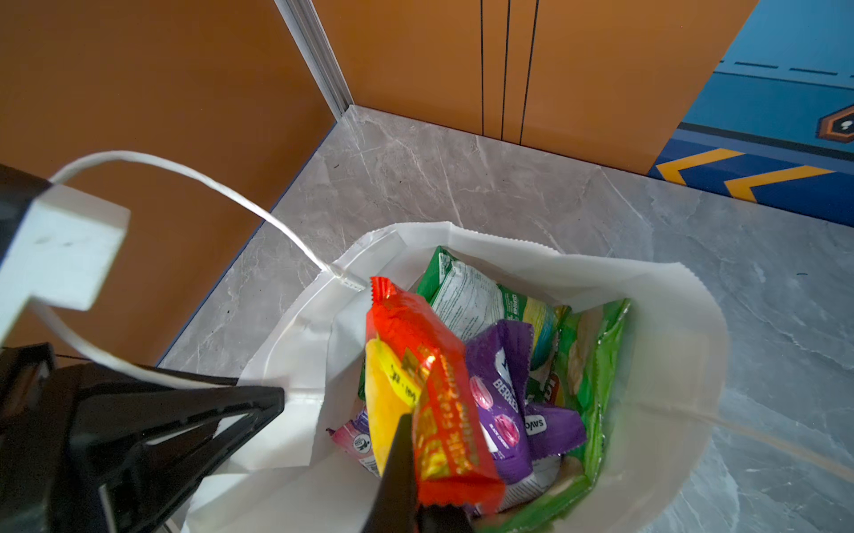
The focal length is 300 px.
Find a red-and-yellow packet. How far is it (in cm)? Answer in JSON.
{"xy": [455, 467], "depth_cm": 6.7}
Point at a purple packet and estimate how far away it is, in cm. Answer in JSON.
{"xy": [556, 431], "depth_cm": 18.9}
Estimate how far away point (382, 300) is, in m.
0.116
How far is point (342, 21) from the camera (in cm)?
53.0
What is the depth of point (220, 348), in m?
0.486
